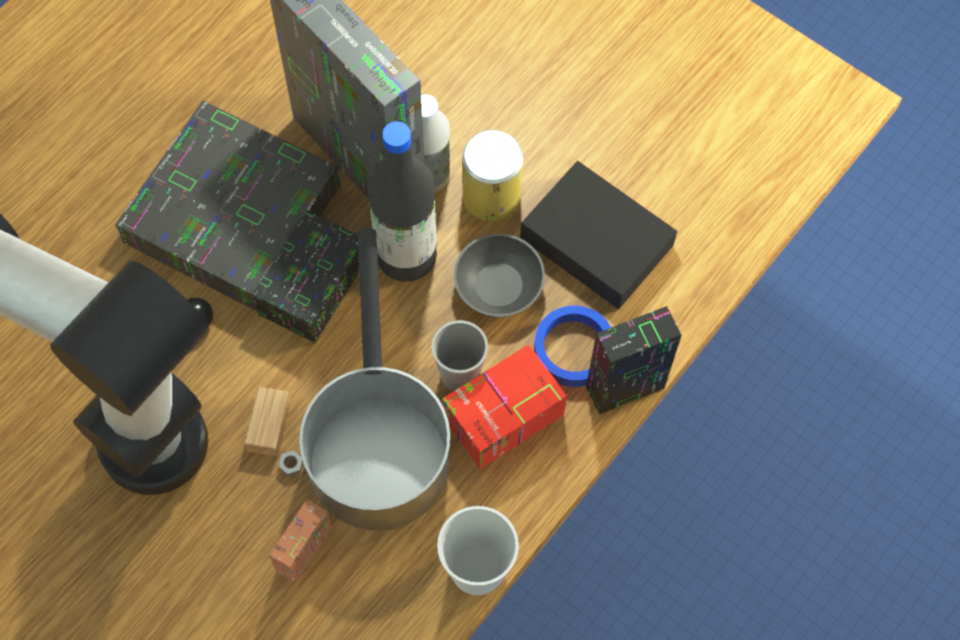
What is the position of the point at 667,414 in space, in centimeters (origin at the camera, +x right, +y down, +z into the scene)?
(33.2, 16.7, 279.7)

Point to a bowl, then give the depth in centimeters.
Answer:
(499, 275), 196.8 centimeters

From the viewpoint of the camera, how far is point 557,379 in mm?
1904

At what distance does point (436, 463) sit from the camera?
6.138ft

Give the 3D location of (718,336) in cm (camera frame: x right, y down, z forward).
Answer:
(43.1, 3.0, 285.7)

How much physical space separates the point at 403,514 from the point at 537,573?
92.8 centimetres

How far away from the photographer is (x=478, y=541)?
71.90 inches

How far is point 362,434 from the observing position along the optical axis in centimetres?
188.4

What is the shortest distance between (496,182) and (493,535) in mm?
423

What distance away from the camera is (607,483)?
108.14 inches

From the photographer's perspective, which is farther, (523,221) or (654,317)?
(523,221)

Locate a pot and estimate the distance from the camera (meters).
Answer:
[375, 430], 1.887 meters

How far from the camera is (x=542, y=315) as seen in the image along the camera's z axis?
1951 millimetres

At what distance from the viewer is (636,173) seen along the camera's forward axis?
2030mm

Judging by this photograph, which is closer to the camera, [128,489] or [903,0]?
[128,489]

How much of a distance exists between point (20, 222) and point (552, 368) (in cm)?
69.8

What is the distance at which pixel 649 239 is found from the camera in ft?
6.380

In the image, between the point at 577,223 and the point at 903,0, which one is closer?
the point at 577,223

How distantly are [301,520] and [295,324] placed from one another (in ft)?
0.849
